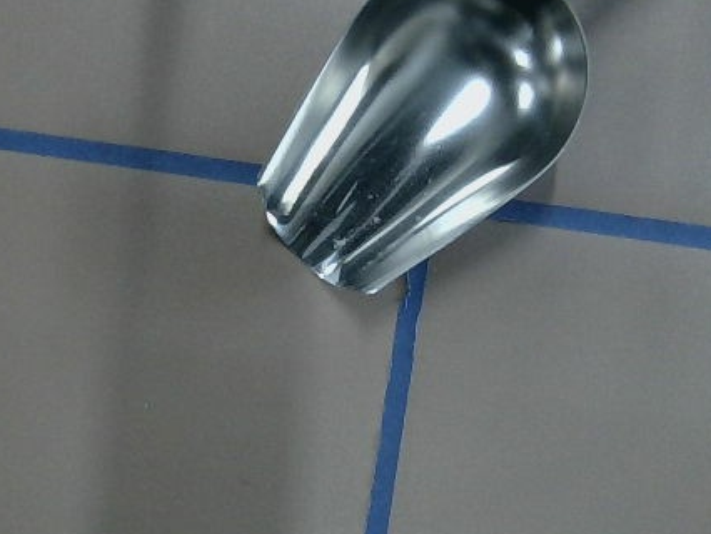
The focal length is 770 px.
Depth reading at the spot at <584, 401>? 34.0 centimeters.
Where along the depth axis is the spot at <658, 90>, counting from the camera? 33.8 centimeters.
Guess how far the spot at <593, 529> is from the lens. 34.1 centimeters.
